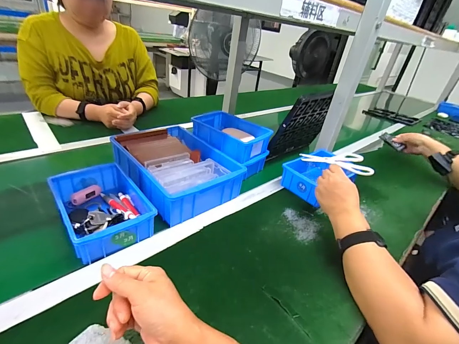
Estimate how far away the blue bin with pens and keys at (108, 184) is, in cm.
48.3
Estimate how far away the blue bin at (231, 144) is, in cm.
71.6
